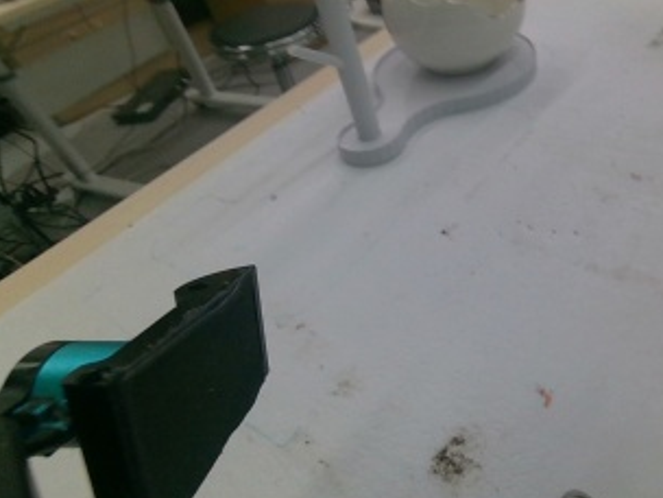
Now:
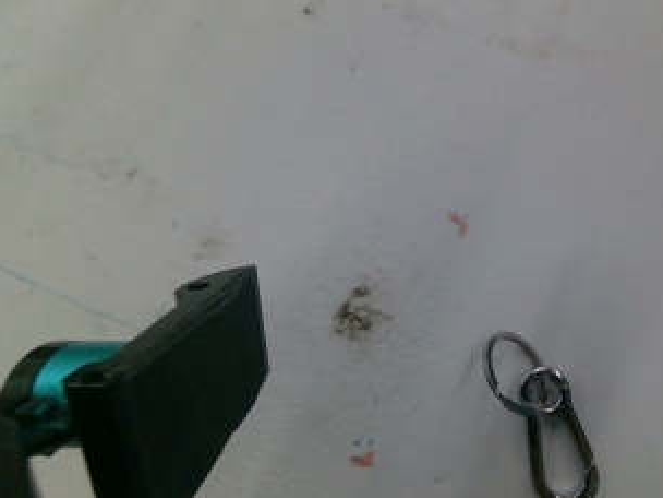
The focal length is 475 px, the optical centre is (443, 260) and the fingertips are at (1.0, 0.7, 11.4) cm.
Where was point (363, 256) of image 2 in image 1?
[463, 412]
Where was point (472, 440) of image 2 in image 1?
out of view
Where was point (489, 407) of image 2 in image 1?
out of view
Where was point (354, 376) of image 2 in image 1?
out of view
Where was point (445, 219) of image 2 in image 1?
[534, 391]
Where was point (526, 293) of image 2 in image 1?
[598, 461]
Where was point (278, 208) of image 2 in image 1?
[401, 365]
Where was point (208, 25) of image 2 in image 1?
[373, 235]
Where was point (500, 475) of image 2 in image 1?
out of view
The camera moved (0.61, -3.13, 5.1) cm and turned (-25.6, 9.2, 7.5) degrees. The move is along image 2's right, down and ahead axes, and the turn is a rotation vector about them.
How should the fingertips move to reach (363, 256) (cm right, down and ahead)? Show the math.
Match in image 1: (463, 412)
Lens distortion: small
Corrected for the turn = (463, 412) rotated by (25.6, -9.2, -7.5) degrees = (391, 196)
Parallax in y = 196 - 256 = -60 px
Pixels from centre = 196 - 260 = -64 px
Depth = (focal length * move down - pixels from centre * move ahead) / parallax = (475 * (-3.13) - (-64) * 5.1) / (-60) = (-1486.75 - (-326.4)) / (-60) = -1160.35 / (-60) = 19.3 cm
Right of the camera = (x - centre x) * depth / focal length = (363 - 443) * 19.3 / 475 = -3.3 cm
Down from the camera = (y - centre y) * depth / focal length = (256 - 260) * 19.3 / 475 = -0.2 cm
From the fingertips = (right, down, depth) - fingertips = (-3.3, -0.2, 19.3) - (1.0, 0.7, 11.4) = (-4.3, -0.9, 7.9) cm
Would closing now pinch that exact spot? no
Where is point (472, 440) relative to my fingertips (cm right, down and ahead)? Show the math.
Match in image 1: out of view, so can't triangulate
Estimated depth: about 17.3 cm
Right of the camera = (x - centre x) * depth / focal length = (472 - 443) * 17.3 / 475 = 1.1 cm
Down from the camera = (y - centre y) * depth / focal length = (440 - 260) * 17.3 / 475 = 6.6 cm
From the fingertips = (right, down, depth) - fingertips = (1.1, 6.6, 17.3) - (1.0, 0.7, 11.4) = (0.1, 5.9, 5.9) cm
Would closing now pinch that exact spot? no
